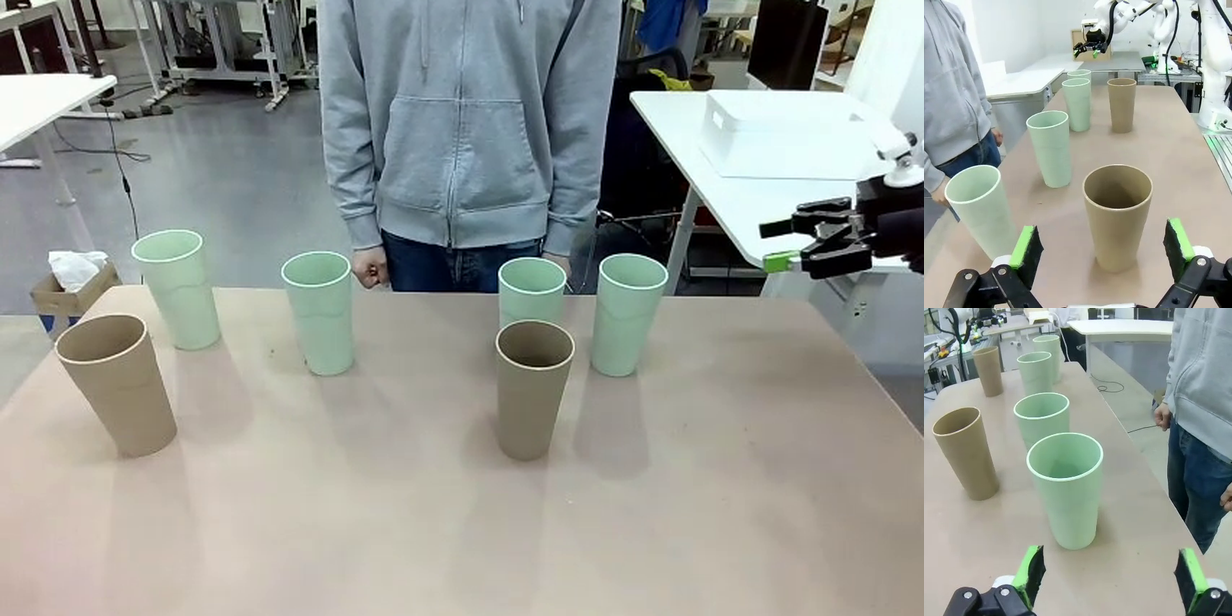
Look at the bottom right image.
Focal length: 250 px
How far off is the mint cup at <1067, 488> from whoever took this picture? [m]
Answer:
About 0.260 m.
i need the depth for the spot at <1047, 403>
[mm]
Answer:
About 424 mm.
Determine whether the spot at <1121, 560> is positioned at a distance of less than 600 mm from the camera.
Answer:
Yes.
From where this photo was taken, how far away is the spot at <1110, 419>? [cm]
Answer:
About 64.6 cm.
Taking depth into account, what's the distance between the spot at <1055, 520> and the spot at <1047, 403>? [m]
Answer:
About 0.210 m.
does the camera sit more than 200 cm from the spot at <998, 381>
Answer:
No.
